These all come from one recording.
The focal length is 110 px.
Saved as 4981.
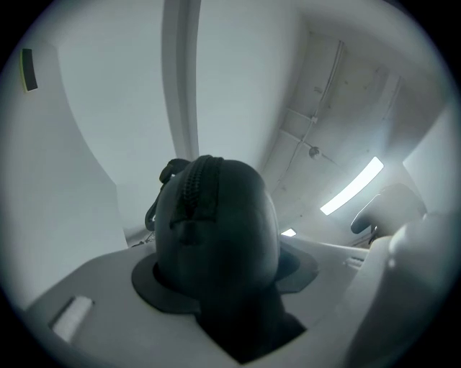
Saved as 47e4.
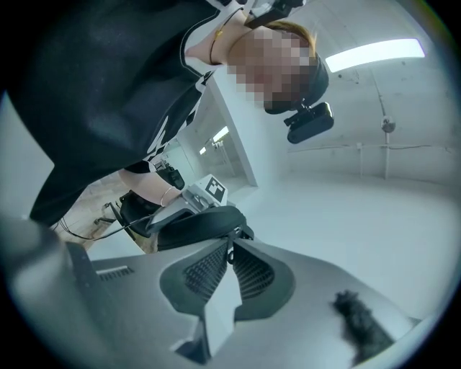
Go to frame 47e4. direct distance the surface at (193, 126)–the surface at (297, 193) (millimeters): 6552
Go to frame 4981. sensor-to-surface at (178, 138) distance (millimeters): 793
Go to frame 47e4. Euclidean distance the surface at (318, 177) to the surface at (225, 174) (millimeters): 3620
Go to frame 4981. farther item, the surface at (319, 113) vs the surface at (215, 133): surface at (319, 113)
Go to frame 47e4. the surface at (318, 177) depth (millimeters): 1452
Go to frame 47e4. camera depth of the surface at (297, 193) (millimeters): 1384
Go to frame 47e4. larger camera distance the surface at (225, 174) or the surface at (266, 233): surface at (225, 174)
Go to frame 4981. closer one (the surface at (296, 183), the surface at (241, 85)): surface at (241, 85)
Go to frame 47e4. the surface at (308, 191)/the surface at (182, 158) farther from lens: surface at (182, 158)
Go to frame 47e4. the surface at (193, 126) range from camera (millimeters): 5880
